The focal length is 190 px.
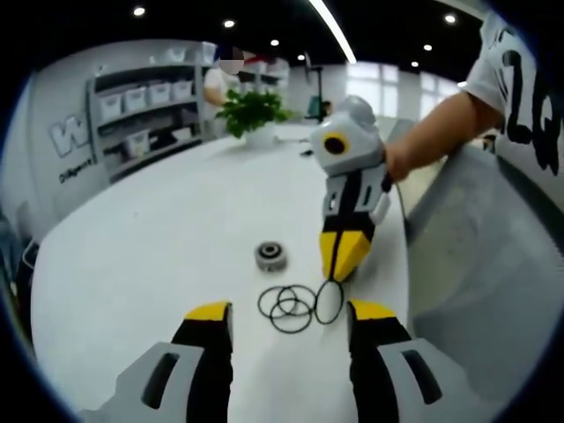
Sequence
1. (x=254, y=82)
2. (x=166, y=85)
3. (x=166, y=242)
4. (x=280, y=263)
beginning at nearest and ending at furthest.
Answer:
(x=280, y=263) < (x=166, y=242) < (x=166, y=85) < (x=254, y=82)

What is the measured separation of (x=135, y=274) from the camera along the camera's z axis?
8.39 inches

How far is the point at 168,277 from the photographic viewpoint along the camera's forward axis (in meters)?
0.22

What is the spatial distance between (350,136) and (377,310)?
165mm

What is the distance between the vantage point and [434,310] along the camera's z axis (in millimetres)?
150

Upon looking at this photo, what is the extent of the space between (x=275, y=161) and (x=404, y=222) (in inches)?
18.29

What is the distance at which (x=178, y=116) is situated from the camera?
2139 millimetres

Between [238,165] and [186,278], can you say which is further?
[238,165]

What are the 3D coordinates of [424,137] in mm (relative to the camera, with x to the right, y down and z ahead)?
(221, -128, 222)

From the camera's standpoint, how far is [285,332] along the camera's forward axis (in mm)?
161

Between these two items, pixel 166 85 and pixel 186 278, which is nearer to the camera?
pixel 186 278

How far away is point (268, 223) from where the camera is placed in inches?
12.70

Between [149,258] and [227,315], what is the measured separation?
0.25 metres

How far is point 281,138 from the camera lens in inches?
41.86

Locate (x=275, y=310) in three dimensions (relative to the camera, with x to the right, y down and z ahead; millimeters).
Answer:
(-13, 101, 184)

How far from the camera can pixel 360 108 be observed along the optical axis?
0.561 feet

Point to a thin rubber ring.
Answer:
(328,302)

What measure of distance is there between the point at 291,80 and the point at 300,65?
521 millimetres
